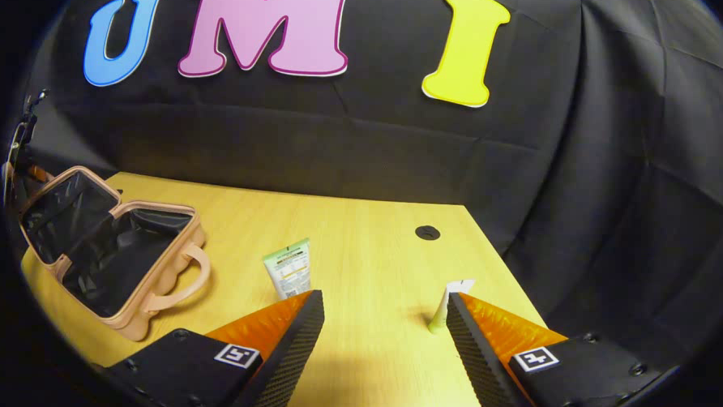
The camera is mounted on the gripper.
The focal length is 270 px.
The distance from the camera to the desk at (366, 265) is 45.1 cm.
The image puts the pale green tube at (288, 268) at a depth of 26.2 cm.
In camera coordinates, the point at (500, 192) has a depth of 64.0 cm.
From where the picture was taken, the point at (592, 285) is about 47.2 cm away.
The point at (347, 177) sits 60.6 cm from the camera.
